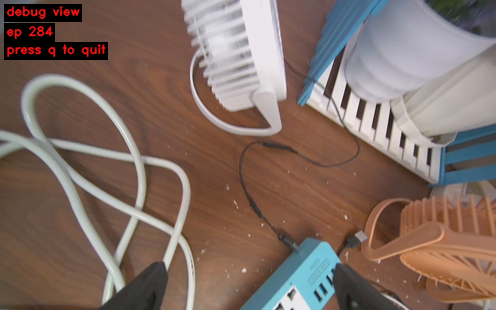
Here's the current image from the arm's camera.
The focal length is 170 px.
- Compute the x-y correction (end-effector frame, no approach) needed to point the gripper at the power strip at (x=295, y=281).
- I'd say 5.2 cm right and 10.8 cm down.
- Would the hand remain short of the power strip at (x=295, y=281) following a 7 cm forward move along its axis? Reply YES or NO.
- NO
